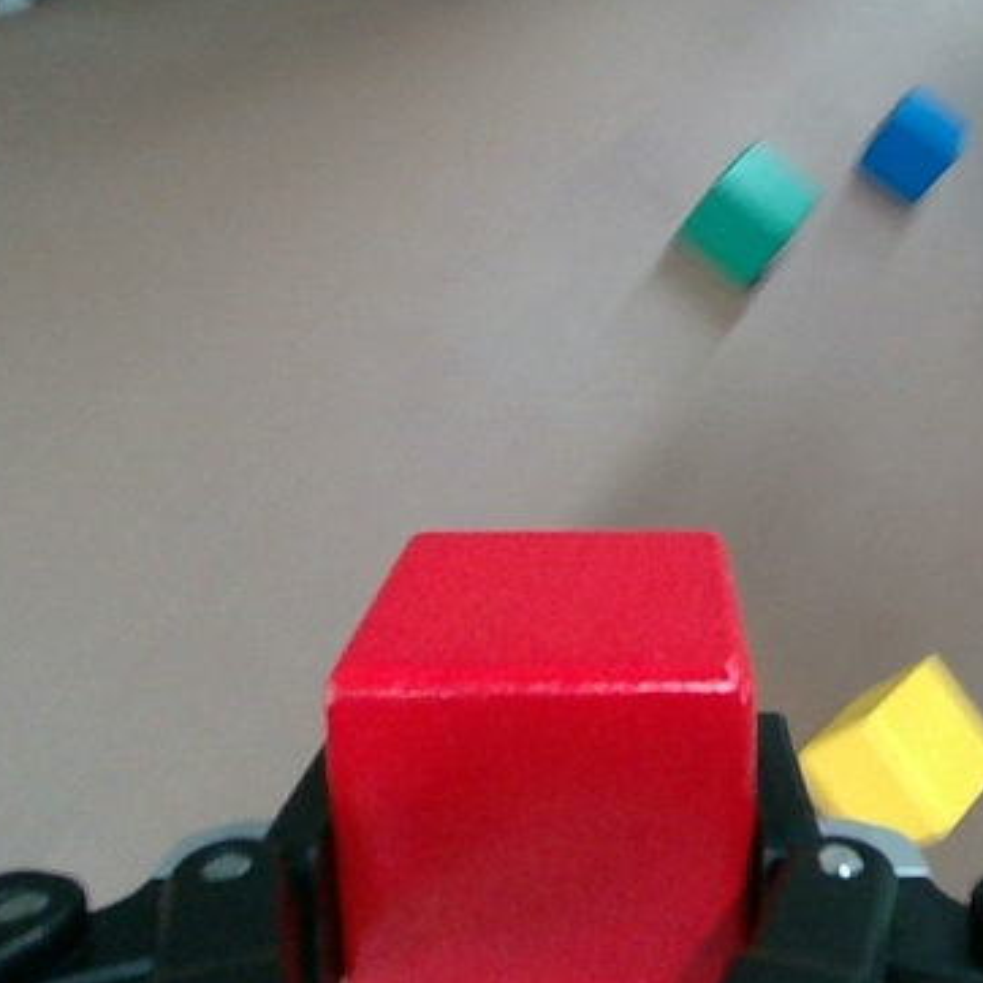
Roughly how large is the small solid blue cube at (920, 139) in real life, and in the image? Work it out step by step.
True span ≈ 7.0 cm
Endpoints: (880, 186), (949, 106)
Span in pixels = √((949 - 880)² + (186 - 106)²) = 106 px
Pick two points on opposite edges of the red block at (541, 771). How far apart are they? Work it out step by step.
True span ≈ 4.8 cm
Endpoints: (329, 771), (753, 771)
Span in pixels = 753 - 329 = 424 px
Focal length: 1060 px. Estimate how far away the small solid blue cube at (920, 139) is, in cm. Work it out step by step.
Distance = focal length · true span / span in pixels = 1060 · 7.0 / 106 = 70.0 cm
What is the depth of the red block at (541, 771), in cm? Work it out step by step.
Distance = focal length · true span / span in pixels = 1060 · 4.8 / 424 = 12.0 cm
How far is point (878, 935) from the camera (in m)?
0.101
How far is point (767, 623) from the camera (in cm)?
45.5
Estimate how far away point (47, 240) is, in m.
0.394
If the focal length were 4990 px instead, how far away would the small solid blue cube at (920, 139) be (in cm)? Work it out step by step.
Distance = focal length · true span / span in pixels = 4990 · 7.0 / 106 = 329.5 cm
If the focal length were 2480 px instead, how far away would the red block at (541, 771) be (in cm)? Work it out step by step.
Distance = focal length · true span / span in pixels = 2480 · 4.8 / 424 = 28.1 cm
